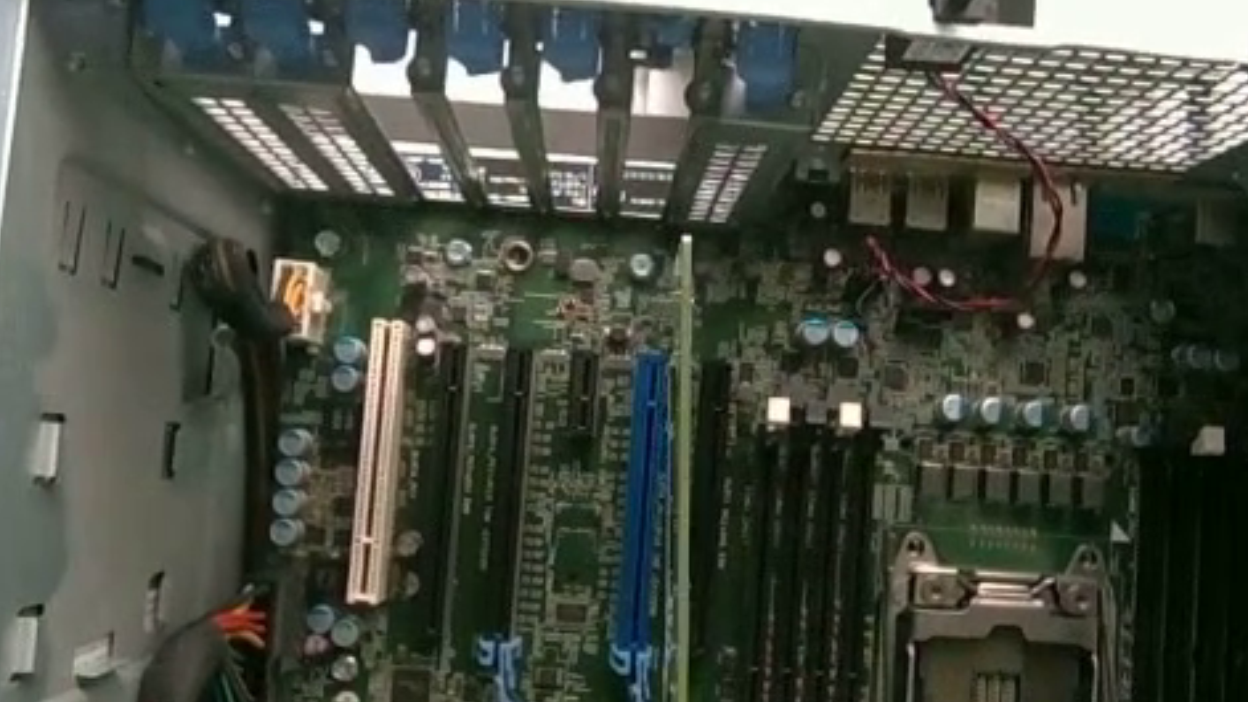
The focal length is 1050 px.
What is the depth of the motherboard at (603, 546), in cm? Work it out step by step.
Real span ≈ 27.5 cm
Edges: (271, 548), (1135, 545)
Span in the image = √((1135 − 271)² + (548 − 545)²) = 864 px
Depth = focal length × real span / span in the image = 1050 × 27.5 / 864 = 33.4 cm
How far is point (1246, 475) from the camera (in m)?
0.33
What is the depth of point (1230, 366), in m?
0.33
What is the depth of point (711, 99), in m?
0.23
